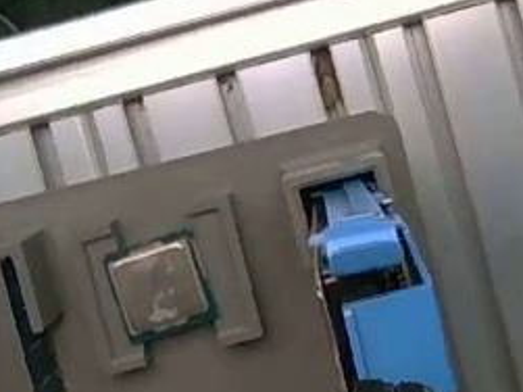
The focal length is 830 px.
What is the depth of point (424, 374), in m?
0.18
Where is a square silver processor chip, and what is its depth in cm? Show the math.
Pixel: (157, 278)
Edges: (145, 244), (174, 331)
Size in pixels = √((174 - 145)² + (331 - 244)²) = 92 px
Real size ≈ 3.6 cm
Depth = focal length · real size / size in pixels = 830 · 3.6 / 92 = 32.5 cm
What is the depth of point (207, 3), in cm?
33.7
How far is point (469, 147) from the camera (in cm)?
34.3
